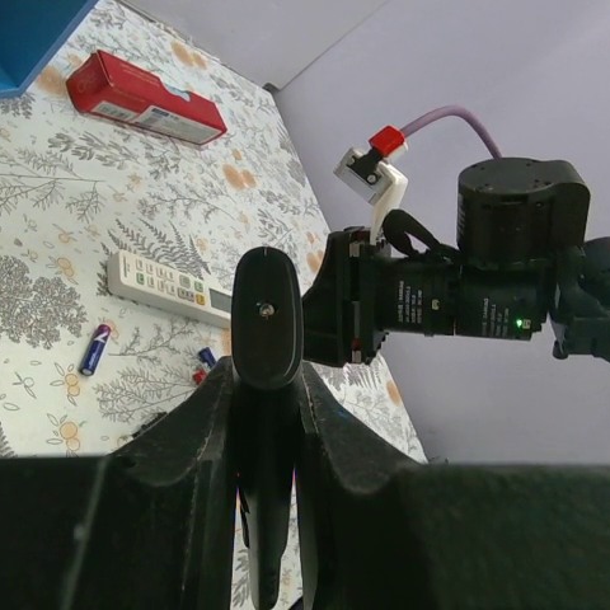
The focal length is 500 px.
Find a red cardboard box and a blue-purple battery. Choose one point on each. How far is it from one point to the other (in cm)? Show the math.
Red cardboard box: pixel (108, 88), depth ~ 46.0 cm
Blue-purple battery: pixel (92, 361), depth ~ 36.3 cm
Difference across the image ~ 24.4 cm
Depth difference = 46.0 - 36.3 = 9.7 cm
Straight-line distance = sqrt(difference across the image**2 + depth difference**2) = sqrt(24.4**2 + 9.7**2) = 26.3 cm
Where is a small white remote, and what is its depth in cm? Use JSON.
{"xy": [136, 278], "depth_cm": 41.7}
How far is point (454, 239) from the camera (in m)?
0.802
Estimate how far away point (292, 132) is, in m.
0.958
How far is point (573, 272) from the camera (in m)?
0.300
